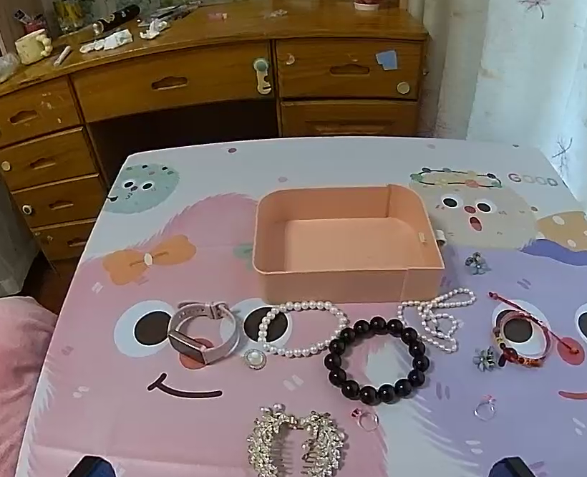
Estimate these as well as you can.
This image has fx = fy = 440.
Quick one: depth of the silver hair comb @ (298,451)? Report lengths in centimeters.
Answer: 31.6
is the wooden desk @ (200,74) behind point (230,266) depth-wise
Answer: Yes
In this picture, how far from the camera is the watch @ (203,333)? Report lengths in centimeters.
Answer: 40.7
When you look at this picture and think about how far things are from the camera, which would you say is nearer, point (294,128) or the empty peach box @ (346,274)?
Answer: empty peach box @ (346,274)
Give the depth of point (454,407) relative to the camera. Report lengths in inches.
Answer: 13.2
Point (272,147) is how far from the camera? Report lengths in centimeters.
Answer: 64.7
